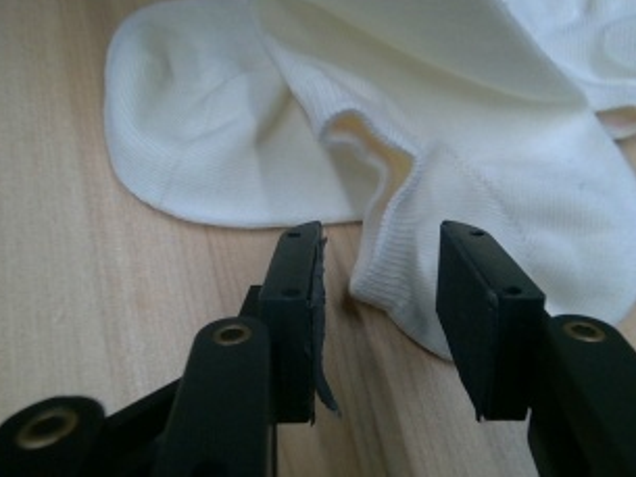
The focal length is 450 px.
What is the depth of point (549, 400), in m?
0.063
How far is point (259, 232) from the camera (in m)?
0.118
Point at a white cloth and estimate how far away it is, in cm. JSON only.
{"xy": [438, 128], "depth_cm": 10.6}
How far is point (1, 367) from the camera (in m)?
0.100
